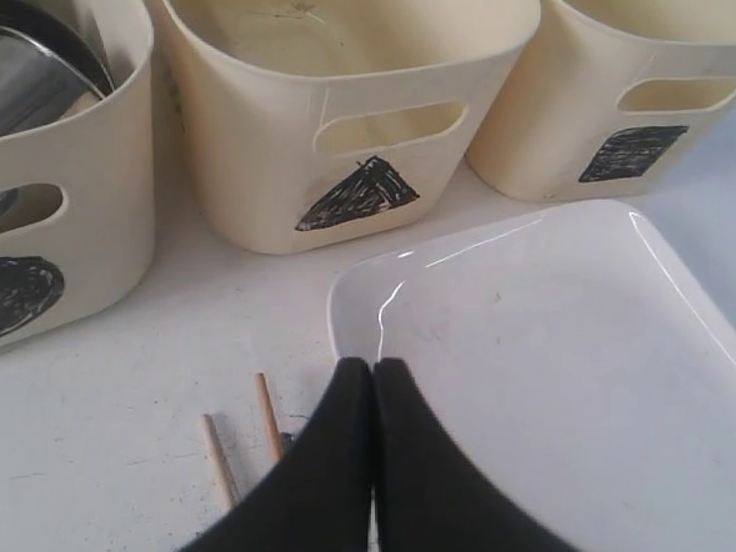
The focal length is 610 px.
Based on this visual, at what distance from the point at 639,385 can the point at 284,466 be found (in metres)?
0.325

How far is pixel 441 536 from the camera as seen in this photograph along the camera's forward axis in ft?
0.215

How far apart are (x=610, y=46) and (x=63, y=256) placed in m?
0.266

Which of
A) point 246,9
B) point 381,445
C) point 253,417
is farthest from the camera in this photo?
point 246,9

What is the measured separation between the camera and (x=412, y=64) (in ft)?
1.341

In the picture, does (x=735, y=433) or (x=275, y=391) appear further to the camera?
(x=735, y=433)

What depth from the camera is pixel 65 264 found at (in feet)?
0.856

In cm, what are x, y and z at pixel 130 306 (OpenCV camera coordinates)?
(-12.5, 1.6, 32.6)

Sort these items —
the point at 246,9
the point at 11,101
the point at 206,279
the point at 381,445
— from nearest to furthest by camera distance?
the point at 381,445, the point at 11,101, the point at 206,279, the point at 246,9

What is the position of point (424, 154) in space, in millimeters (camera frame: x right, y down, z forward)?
(29, -62, 311)

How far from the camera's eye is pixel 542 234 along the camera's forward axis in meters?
0.397

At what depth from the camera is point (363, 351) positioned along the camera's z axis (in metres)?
0.335

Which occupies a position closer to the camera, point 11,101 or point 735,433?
point 11,101

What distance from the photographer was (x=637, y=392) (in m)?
0.355

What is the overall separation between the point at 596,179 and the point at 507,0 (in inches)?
5.57

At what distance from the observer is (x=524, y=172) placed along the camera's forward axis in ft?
1.271

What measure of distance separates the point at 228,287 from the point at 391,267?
9.7cm

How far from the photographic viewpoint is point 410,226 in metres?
0.390

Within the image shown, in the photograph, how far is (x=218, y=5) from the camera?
455mm

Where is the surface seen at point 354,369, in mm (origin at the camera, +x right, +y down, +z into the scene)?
(-2, 17, 112)

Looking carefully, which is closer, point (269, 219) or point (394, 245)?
point (269, 219)

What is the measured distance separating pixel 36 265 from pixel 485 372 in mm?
227

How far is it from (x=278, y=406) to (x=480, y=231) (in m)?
0.170
